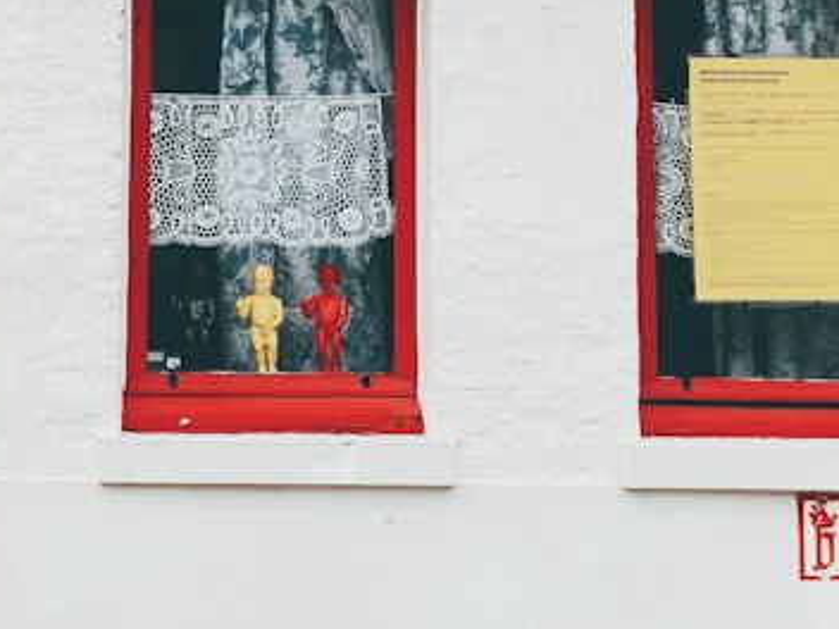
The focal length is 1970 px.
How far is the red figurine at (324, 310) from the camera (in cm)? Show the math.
Edge pixels: (317, 268), (344, 369)
True size ≈ 35.4 cm
Size in pixels = √((344 - 317)² + (369 - 268)²) = 105 px
Depth = focal length × true size / size in pixels = 1970 × 35.4 / 105 = 664.2 cm
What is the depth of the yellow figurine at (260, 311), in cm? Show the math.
Edge pixels: (260, 260), (260, 375)
True size ≈ 38.7 cm
Size in pixels = 375 - 260 = 115 px
Depth = focal length × true size / size in pixels = 1970 × 38.7 / 115 = 662.9 cm
